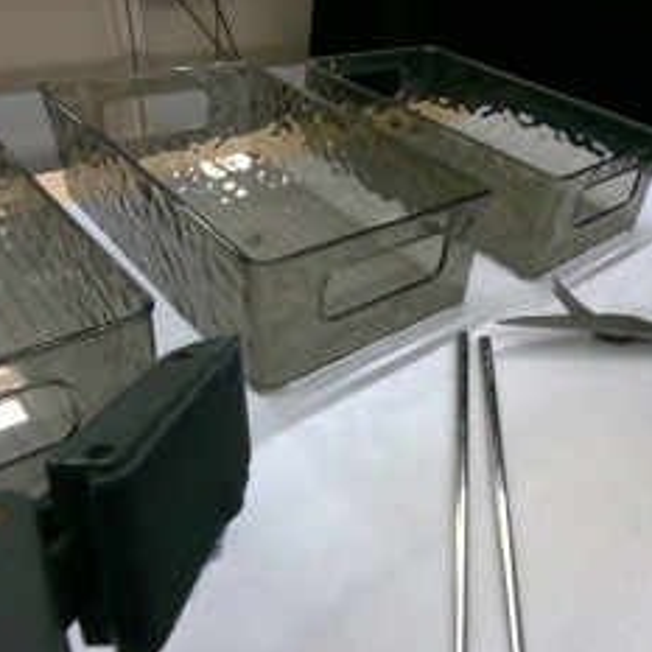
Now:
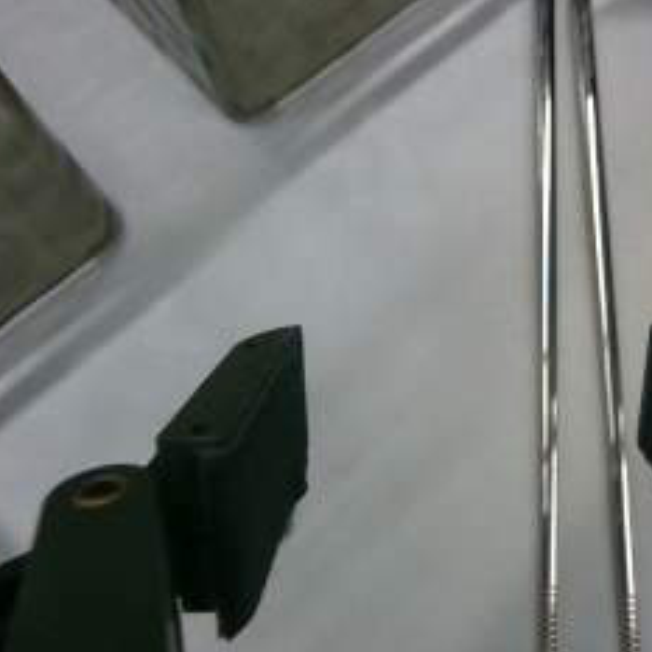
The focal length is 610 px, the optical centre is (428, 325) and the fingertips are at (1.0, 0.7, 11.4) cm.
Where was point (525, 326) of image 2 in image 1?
[445, 529]
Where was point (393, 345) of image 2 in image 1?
[348, 534]
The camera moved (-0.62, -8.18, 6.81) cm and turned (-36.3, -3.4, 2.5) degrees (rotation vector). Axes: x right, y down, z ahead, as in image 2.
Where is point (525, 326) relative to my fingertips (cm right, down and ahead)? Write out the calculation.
In image 1: (445, 529)
Lens distortion: small
Without the rotation = (445, 529) rotated by (36.3, 3.4, -2.5) degrees = (483, 127)
Disparity in y = 127 - 326 = -199 px
Pixels from centre = 127 - 325 = -198 px
Depth = (focal length * move down - pixels from centre * move ahead) / disparity = (610 * (-8.18) - (-198) * 6.81) / (-199) = (-4989.8 - (-1348.38)) / (-199) = -3641.42 / (-199) = 18.3 cm
Right of the camera = (x - centre x) * depth / focal length = (525 - 428) * 18.3 / 610 = 2.9 cm
Down from the camera = (y - centre y) * depth / focal length = (326 - 325) * 18.3 / 610 = 0.0 cm
From the fingertips = (right, down, depth) - fingertips = (2.9, 0.0, 18.3) - (1.0, 0.7, 11.4) = (1.9, -0.7, 6.9) cm
Between the fingers? no
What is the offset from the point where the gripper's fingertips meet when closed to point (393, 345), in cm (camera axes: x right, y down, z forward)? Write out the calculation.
In image 1: (348, 534)
Lens distortion: small
Without the rotation = (348, 534) rotated by (36.3, 3.4, -2.5) degrees = (387, 136)
Disparity in y = 136 - 345 = -209 px
Pixels from centre = 136 - 325 = -189 px
Depth = (focal length * move down - pixels from centre * move ahead) / disparity = (610 * (-8.18) - (-189) * 6.81) / (-209) = (-4989.8 - (-1287.09)) / (-209) = -3702.71 / (-209) = 17.7 cm
Right of the camera = (x - centre x) * depth / focal length = (393 - 428) * 17.7 / 610 = -1.0 cm
Down from the camera = (y - centre y) * depth / focal length = (345 - 325) * 17.7 / 610 = 0.6 cm
From the fingertips = (right, down, depth) - fingertips = (-1.0, 0.6, 17.7) - (1.0, 0.7, 11.4) = (-2.0, -0.1, 6.3) cm
Between the fingers? no
